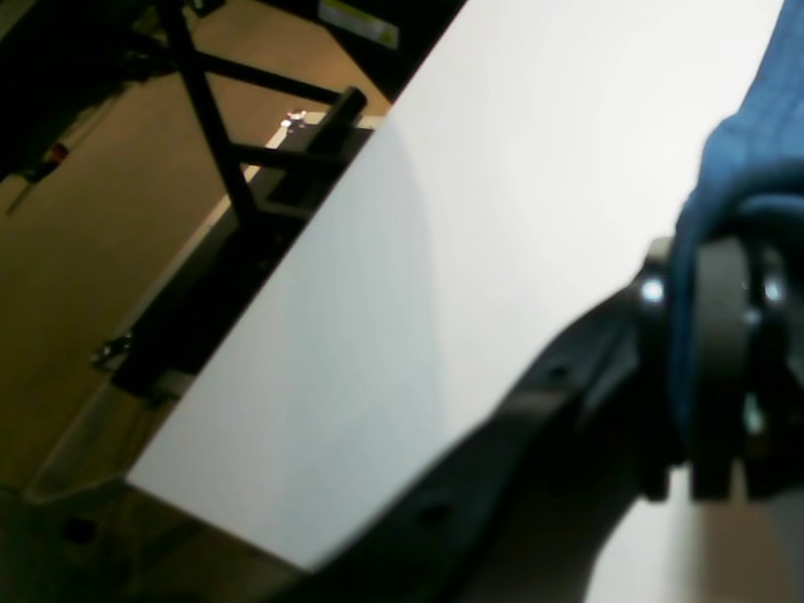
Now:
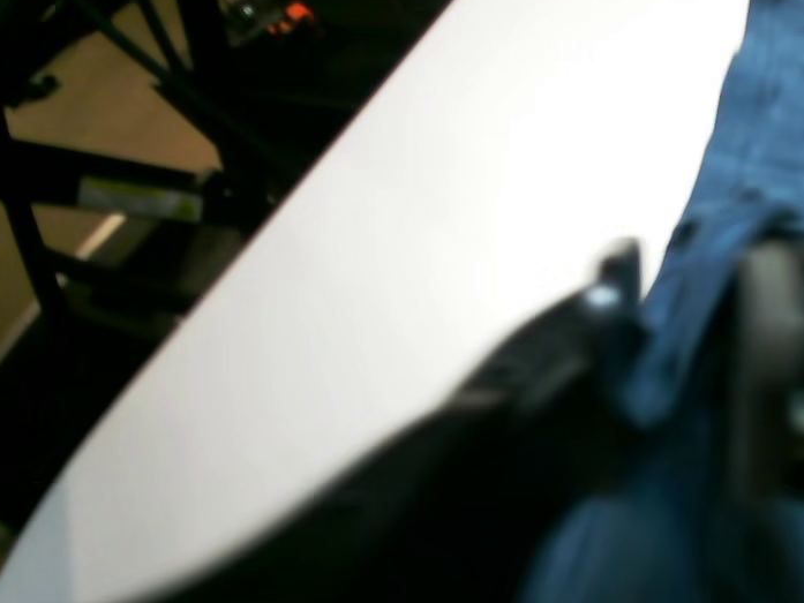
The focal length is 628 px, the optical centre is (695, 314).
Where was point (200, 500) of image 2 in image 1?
[495, 105]
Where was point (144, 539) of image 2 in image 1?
[461, 130]
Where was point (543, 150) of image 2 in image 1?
out of view
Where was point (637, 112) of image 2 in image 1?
out of view
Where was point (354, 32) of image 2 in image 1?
out of view
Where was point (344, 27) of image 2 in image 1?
out of view
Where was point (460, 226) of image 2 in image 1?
out of view
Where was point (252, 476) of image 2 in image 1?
[530, 86]
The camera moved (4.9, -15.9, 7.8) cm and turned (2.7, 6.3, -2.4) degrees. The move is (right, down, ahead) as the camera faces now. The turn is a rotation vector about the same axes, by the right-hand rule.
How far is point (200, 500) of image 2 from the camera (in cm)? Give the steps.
In image 1: (495, 105)
Lens distortion: small
With the camera's turn undone = (495, 105) rotated by (-2.7, -6.3, 2.4) degrees = (428, 120)
Parallax in y = 120 - 500 = -380 px
Pixels from centre = 120 - 314 = -194 px
Depth = (focal length * move down - pixels from centre * move ahead) / parallax = (628 * (-15.9) - (-194) * 7.8) / (-380) = (-9985.2 - (-1513.2)) / (-380) = -8472 / (-380) = 22.3 cm
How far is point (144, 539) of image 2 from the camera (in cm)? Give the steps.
In image 1: (461, 130)
Lens distortion: too large to triangulate
Estimated depth: about 21.5 cm
